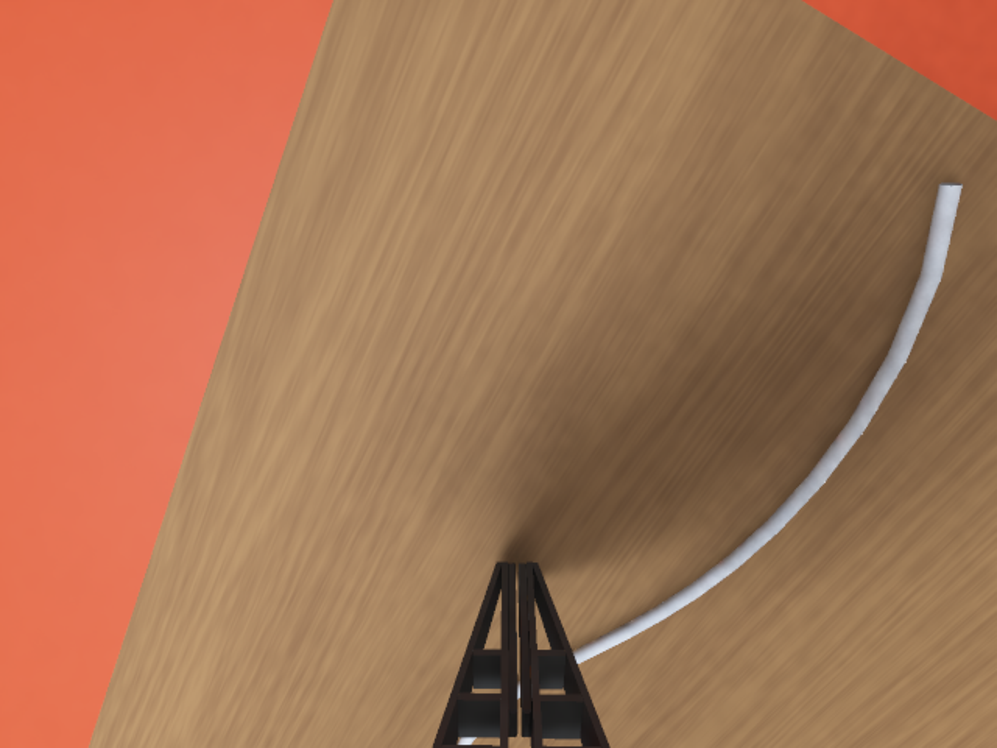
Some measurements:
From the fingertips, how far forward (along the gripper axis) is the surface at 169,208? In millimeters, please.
Close to 7 millimeters.
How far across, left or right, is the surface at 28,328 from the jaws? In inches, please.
4.3 inches left, more or less.
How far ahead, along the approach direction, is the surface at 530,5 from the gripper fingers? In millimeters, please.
Around 6 millimeters to go.
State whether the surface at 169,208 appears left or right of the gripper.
From what I can see, left.
